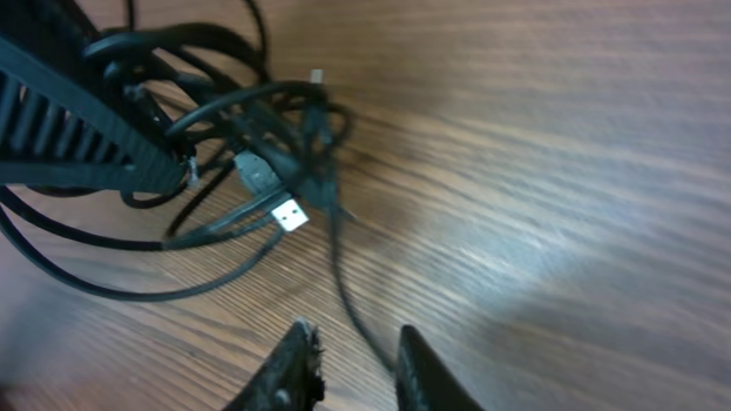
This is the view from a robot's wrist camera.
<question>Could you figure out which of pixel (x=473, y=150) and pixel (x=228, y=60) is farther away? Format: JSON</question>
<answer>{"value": "pixel (x=228, y=60)"}</answer>
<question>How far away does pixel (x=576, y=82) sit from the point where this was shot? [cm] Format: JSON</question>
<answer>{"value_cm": 19.0}</answer>
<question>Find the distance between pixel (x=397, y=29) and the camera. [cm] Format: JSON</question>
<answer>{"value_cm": 24.1}</answer>
